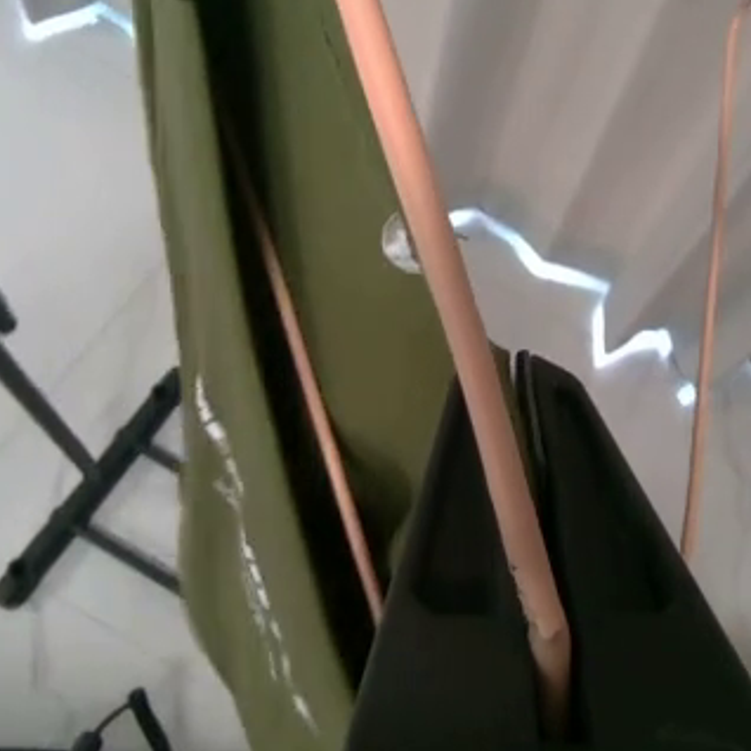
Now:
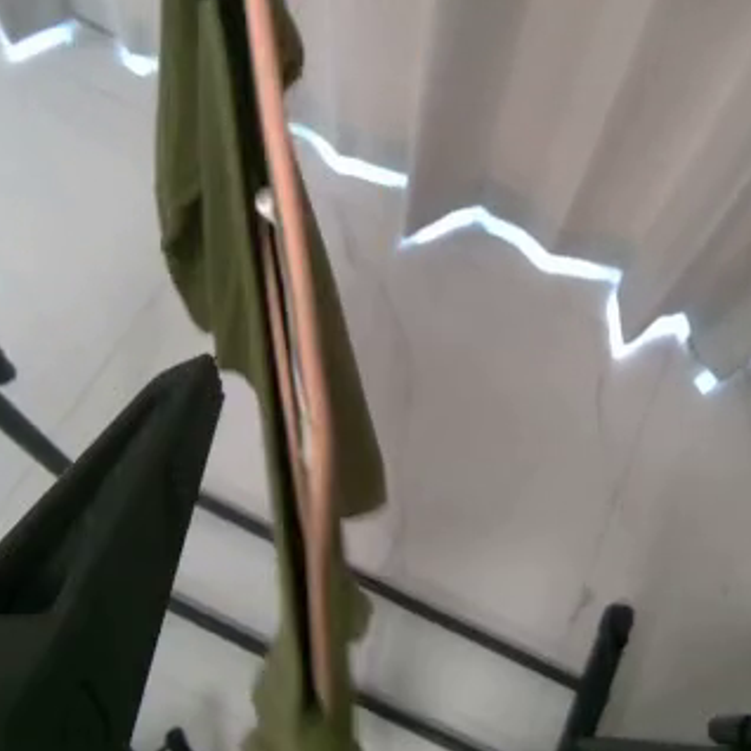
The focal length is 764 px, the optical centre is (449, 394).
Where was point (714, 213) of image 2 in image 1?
[698, 232]
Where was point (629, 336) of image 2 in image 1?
[610, 347]
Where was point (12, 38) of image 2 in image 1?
[32, 19]
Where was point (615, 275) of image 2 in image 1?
[603, 286]
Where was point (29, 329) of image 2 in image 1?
[31, 293]
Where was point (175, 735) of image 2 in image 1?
[138, 695]
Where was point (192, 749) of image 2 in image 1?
[153, 711]
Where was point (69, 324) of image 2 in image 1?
[70, 292]
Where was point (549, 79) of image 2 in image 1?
[550, 92]
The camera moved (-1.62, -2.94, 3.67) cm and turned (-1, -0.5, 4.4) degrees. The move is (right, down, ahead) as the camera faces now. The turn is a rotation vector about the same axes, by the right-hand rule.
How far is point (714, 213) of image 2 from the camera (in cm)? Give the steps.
Same point in image 1: (698, 232)
Lens distortion: small
With the camera's turn undone = (698, 232) rotated by (1, 0.5, -4.4) degrees = (693, 198)
Disparity in x = 693 − 714 = -21 px
Pixels from centre = 693 − 449 = 244 px
Depth = (focal length × move right − pixels from centre × move ahead) / disparity = (764 × (-1.62) − 244 × 3.67) / (-21) = (-1237.68 − 895.48) / (-21) = -2133.16 / (-21) = 101.6 cm
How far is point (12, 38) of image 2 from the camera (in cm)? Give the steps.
Same point in image 1: (32, 19)
Lens distortion: small
With the camera's turn undone = (32, 19) rotated by (1, 0.5, -4.4) degrees = (9, 37)
Disparity in x = 9 − 12 = -3 px, too small to triangulate
Estimated depth ≈ 132.9 cm
